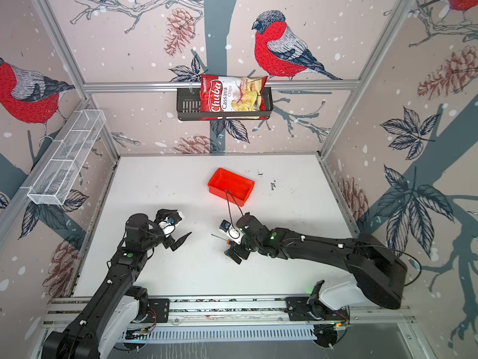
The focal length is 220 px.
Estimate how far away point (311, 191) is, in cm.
107.3
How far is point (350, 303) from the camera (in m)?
0.555
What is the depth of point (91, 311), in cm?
46.0
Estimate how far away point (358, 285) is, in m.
0.461
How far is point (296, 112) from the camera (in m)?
1.081
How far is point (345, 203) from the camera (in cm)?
107.7
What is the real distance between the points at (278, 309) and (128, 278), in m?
0.536
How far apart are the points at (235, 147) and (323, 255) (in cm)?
81.8
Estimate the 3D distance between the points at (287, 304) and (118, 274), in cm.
57.7
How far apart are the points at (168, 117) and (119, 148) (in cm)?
36.5
